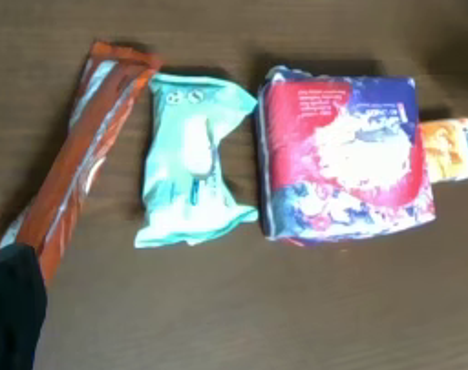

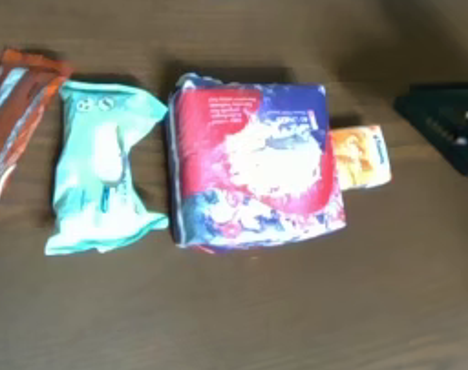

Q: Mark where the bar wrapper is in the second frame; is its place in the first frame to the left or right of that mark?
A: Right
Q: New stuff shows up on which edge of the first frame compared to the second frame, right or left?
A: Left
